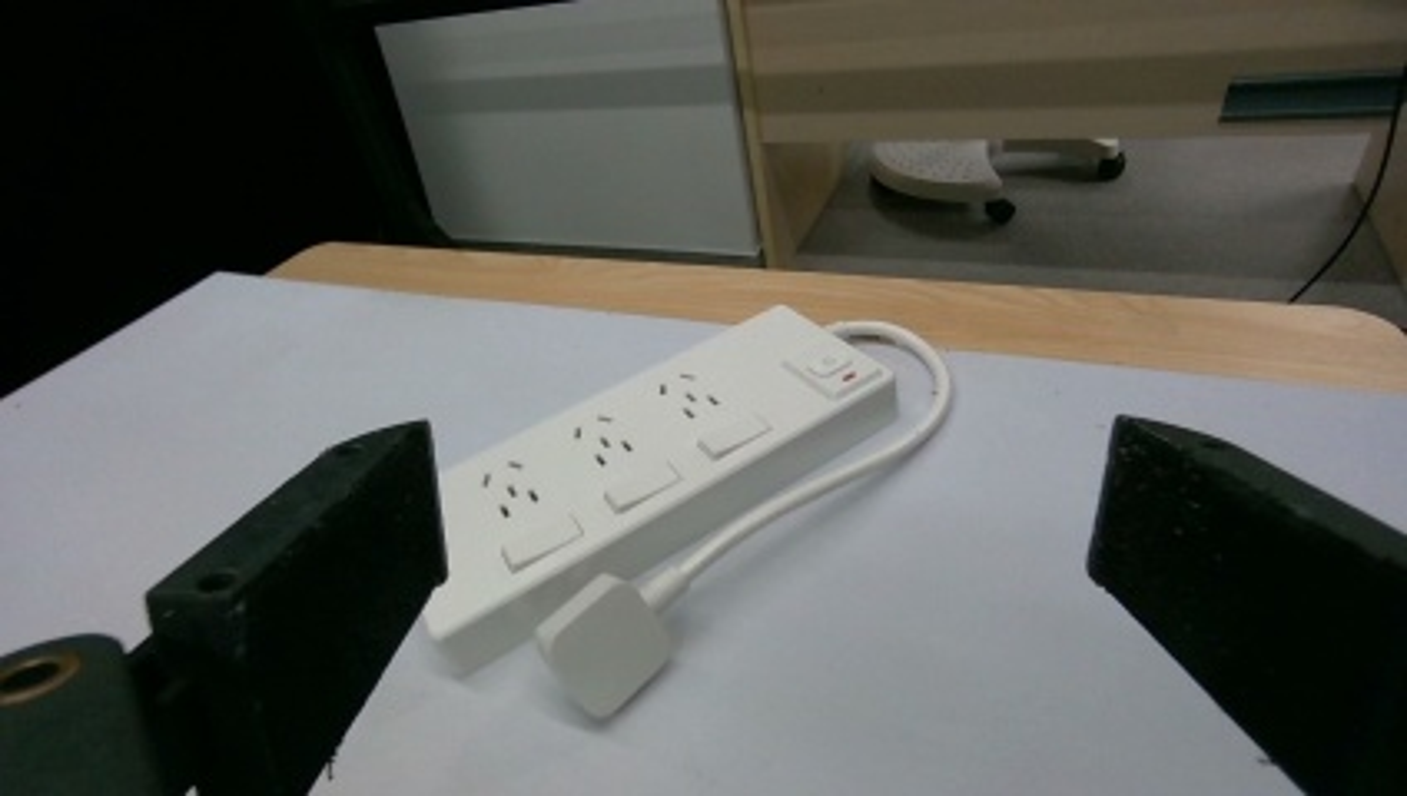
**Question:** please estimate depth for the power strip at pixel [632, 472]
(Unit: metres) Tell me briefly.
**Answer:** It's 0.296 m away.

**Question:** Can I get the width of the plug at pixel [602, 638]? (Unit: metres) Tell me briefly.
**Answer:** Something like 0.042 m.

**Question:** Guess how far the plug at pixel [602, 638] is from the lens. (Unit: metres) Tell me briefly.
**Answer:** That's 0.233 m.

